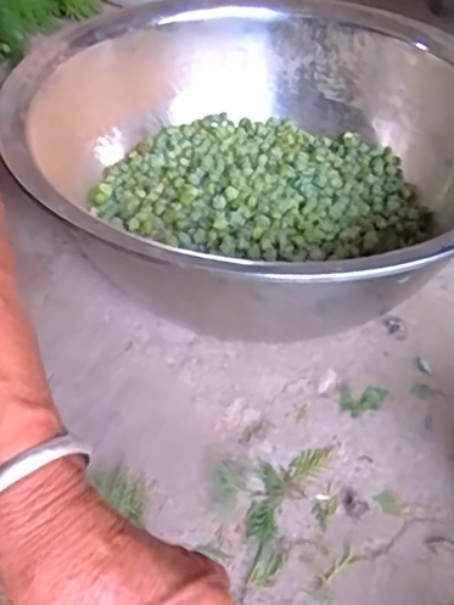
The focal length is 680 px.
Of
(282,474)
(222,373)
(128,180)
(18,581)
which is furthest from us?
(128,180)

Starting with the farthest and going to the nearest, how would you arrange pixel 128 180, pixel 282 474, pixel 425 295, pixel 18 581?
pixel 128 180
pixel 425 295
pixel 282 474
pixel 18 581

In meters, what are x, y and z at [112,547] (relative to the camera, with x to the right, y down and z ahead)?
(-0.042, 0.090, 0.267)

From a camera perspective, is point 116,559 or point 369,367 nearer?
point 116,559

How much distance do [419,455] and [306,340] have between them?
0.410ft

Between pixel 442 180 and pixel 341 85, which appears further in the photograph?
pixel 341 85

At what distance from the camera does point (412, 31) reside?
708mm

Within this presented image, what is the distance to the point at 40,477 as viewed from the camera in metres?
0.269

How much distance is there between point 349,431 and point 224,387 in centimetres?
10.2

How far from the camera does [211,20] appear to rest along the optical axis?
735mm

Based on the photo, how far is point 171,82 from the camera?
744 millimetres

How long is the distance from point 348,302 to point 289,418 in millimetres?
101

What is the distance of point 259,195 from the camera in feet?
2.176

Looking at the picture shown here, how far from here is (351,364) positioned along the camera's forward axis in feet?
1.865

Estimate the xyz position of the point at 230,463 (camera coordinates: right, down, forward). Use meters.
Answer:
(0.003, 0.114, 0.508)

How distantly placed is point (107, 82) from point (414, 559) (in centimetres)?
51.8

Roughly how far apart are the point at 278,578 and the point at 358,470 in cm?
9.7

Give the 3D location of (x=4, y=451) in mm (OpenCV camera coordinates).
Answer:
(-85, 56, 271)

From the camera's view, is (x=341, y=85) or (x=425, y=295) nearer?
(x=425, y=295)

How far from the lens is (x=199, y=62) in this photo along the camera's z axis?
0.748 metres

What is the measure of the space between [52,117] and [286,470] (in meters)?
0.394

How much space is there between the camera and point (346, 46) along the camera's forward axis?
28.92 inches

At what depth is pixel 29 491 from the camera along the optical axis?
26.7cm
